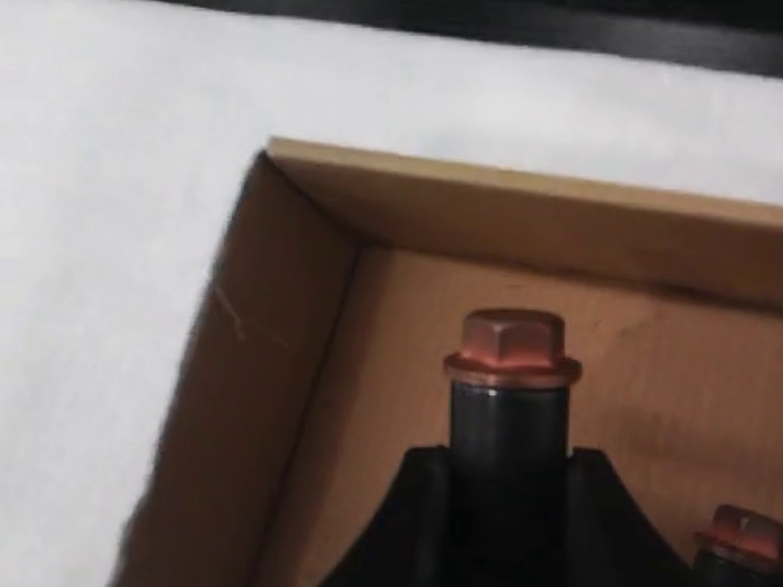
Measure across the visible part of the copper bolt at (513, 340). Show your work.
Real size ≈ 1.1 cm
Edge pixels: (511, 386), (515, 310)
Size in the image = √((515 - 511)² + (386 - 310)²) = 76 px
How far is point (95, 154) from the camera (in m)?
0.245
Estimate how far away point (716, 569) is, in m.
0.155
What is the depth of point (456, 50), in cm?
22.2
